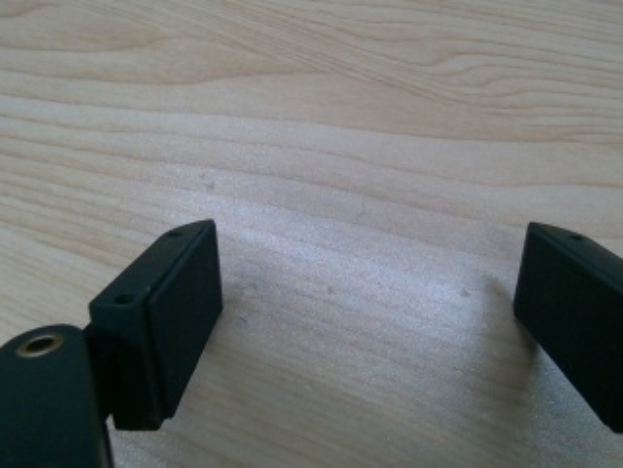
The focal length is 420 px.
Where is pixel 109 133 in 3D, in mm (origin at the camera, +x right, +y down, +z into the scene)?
(-63, -32, 136)

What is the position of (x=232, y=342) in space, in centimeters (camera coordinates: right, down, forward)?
(-1.8, 2.5, 10.0)

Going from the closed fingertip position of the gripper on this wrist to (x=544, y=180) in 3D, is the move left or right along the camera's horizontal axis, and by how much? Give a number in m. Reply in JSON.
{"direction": "right", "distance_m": 0.055}

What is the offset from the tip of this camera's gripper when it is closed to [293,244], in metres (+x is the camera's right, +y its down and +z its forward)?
(-0.020, -0.004, 0.004)

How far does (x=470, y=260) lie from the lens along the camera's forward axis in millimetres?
112

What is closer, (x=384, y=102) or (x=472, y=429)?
(x=472, y=429)

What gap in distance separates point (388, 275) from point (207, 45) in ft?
0.34

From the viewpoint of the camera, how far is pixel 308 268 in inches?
4.43

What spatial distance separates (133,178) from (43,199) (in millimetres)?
26

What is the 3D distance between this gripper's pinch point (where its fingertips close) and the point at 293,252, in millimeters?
20

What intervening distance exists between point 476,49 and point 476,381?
113 millimetres

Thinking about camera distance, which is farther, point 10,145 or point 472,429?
point 10,145

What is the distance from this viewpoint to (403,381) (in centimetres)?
9.8

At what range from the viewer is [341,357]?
10.1 centimetres

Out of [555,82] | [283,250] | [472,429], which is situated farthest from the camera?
[555,82]

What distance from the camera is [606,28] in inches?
5.89

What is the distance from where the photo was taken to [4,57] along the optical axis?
15.3 centimetres

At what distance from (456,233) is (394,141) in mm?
35

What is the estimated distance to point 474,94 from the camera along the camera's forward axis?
0.14 meters

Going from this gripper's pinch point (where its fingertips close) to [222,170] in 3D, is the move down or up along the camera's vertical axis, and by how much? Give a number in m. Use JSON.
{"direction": "up", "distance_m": 0.025}

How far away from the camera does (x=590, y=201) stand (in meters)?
0.12

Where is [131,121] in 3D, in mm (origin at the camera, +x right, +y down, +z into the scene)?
(-57, -36, 138)

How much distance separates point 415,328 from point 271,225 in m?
0.05

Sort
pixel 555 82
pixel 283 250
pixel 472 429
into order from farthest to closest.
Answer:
pixel 555 82 → pixel 283 250 → pixel 472 429

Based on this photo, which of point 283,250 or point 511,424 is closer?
point 511,424

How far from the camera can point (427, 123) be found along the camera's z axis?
0.436 ft

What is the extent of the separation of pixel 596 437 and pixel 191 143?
0.433ft
